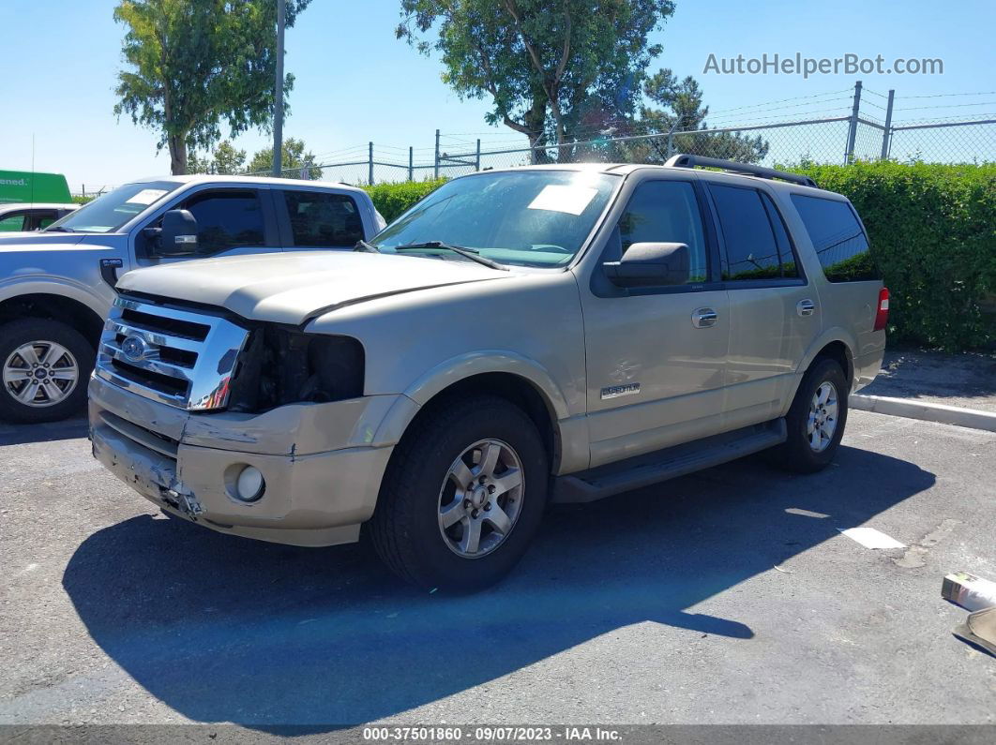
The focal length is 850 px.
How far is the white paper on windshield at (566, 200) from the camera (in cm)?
445.7
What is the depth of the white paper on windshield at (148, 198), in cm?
723.0
